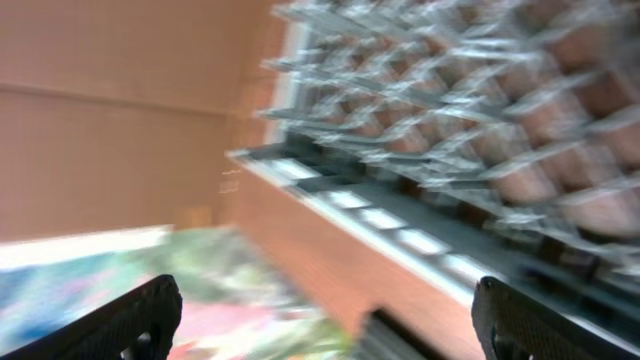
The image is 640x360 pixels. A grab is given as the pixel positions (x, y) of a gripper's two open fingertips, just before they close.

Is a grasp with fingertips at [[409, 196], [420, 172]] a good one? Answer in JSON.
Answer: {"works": false, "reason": "misses"}

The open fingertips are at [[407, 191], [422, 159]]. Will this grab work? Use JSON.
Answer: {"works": false, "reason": "blocked"}

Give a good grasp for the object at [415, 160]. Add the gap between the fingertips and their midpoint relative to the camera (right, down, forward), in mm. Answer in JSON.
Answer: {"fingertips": [[405, 174], [419, 141]], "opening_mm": 33, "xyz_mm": [79, -20, 289]}

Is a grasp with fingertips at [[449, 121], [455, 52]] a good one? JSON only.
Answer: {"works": false, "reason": "slips"}

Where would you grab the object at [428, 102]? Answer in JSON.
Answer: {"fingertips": [[420, 128], [453, 70]]}

